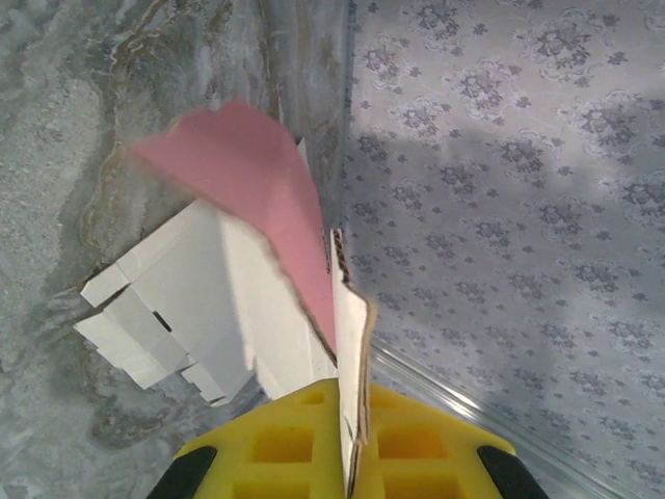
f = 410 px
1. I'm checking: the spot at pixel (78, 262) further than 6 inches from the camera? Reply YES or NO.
YES.
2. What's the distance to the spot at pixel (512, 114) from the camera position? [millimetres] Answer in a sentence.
The z-distance from the camera to the spot at pixel (512, 114) is 441 millimetres.
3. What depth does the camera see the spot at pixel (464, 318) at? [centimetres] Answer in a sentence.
The depth of the spot at pixel (464, 318) is 65.7 centimetres.
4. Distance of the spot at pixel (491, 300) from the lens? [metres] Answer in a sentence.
The spot at pixel (491, 300) has a depth from the camera of 0.602 metres.
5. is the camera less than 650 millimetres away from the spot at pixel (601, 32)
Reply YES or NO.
YES.
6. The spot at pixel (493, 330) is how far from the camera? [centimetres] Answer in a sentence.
Along the camera's viewing axis, the spot at pixel (493, 330) is 63.4 centimetres out.
